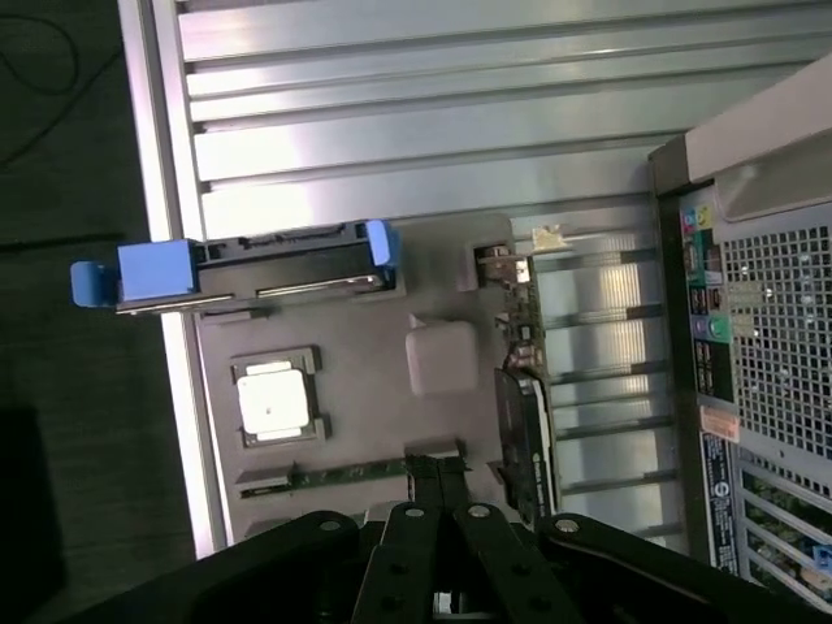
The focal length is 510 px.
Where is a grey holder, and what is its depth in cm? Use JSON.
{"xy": [441, 358], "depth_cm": 20.7}
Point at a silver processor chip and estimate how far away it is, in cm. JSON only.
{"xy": [273, 401], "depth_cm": 33.0}
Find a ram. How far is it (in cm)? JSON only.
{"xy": [339, 473], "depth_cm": 33.8}
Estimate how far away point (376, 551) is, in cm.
8.9
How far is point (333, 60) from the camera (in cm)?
34.5
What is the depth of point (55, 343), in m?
1.170
